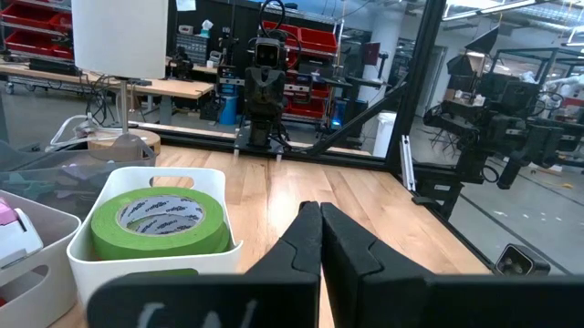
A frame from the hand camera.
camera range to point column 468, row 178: 83.3 centimetres
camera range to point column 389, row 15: 400.1 centimetres
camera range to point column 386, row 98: 73.4 centimetres
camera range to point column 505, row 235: 239.7 centimetres
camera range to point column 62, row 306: 25.3 centimetres
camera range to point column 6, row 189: 39.9 centimetres
